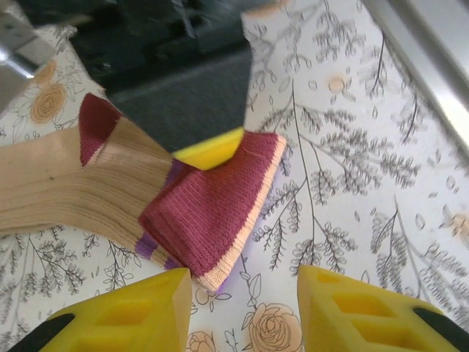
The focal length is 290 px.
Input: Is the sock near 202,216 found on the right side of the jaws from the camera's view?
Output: No.
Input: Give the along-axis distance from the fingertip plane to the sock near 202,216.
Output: 4.9 centimeters.
